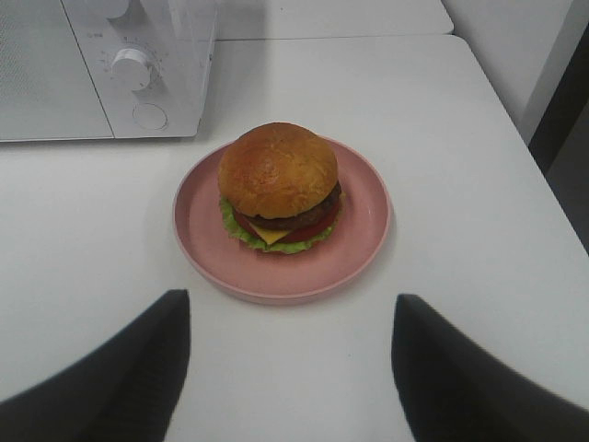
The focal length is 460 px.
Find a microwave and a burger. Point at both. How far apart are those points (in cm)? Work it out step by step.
Microwave: at (93, 68), depth ≈ 45.3 cm
Burger: at (277, 174), depth ≈ 36.7 cm
Offset in the image plane ≈ 21.2 cm
Depth offset = 45.3 − 36.7 = 8.6 cm
Distance = √(offset in the image plane² + depth offset²) = √(21.2² + 8.6²) = 22.9 cm
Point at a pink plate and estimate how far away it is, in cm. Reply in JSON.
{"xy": [259, 276], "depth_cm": 40.5}
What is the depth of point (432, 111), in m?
0.559
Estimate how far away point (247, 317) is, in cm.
38.1
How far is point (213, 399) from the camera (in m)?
0.338
